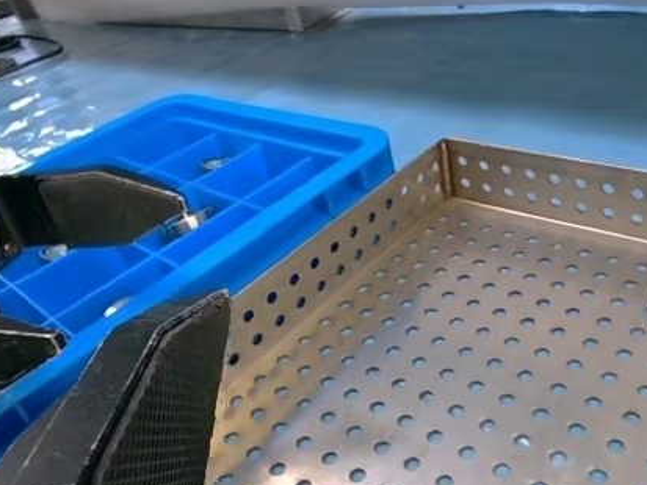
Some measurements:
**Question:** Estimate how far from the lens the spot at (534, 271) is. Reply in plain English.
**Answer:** Roughly 11.7in from the viewpoint.

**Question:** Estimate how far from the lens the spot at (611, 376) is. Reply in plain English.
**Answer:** Roughly 9.3in from the viewpoint.

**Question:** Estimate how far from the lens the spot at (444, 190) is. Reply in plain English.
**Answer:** Roughly 14.4in from the viewpoint.

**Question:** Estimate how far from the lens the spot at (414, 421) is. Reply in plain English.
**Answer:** Roughly 9.5in from the viewpoint.

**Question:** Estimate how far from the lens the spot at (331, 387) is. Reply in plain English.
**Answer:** Roughly 10.5in from the viewpoint.

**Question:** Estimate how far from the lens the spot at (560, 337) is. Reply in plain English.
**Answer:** Roughly 10.3in from the viewpoint.

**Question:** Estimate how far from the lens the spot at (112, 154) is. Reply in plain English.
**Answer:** It's about 17.5in away.

